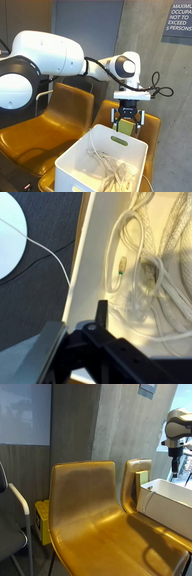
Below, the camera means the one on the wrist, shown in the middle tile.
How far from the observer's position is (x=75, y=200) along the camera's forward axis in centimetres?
115.8

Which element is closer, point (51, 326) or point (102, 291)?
point (51, 326)

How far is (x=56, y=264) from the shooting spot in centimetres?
117.4

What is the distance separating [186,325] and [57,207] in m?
1.025

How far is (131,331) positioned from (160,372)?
0.331 metres

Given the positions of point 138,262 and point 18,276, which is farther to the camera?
point 18,276

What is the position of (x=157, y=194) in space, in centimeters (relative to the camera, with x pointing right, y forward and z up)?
(11.1, 37.9, 17.1)

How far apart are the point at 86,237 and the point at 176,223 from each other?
0.184 metres

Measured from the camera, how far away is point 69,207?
116.7 cm

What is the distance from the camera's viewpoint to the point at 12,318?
124.3 cm

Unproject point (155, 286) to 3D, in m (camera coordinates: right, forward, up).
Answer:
(0.106, 0.374, 0.003)

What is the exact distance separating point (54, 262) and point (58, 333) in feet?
3.588

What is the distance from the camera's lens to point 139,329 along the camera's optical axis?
15.54 inches

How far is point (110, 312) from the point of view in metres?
0.407

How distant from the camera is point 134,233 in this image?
394mm

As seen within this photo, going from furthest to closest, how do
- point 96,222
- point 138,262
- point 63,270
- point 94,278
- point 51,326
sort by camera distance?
point 63,270 → point 138,262 → point 94,278 → point 96,222 → point 51,326

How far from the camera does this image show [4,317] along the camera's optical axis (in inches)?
49.52

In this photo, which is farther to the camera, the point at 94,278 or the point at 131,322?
the point at 131,322

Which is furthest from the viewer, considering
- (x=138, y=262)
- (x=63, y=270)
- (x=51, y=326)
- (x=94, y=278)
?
(x=63, y=270)

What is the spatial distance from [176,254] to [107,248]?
4.92 inches

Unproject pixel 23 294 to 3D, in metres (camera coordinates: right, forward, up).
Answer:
(-0.390, 1.225, -0.037)

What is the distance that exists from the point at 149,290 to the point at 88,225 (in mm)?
182

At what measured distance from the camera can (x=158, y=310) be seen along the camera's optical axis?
38.1 centimetres
